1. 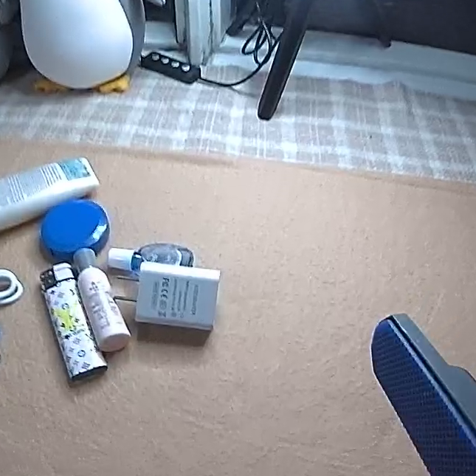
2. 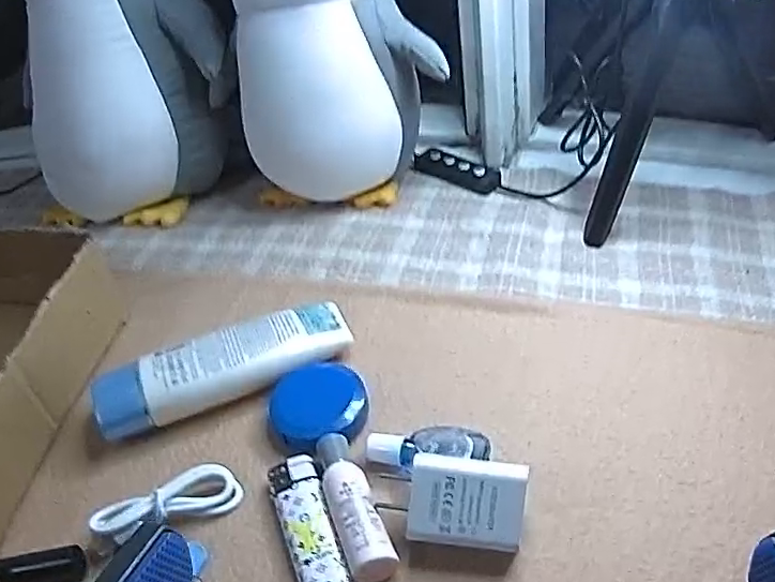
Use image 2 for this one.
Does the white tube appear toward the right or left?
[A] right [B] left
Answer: B
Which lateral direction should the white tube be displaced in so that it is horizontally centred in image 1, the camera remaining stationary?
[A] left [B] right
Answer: B
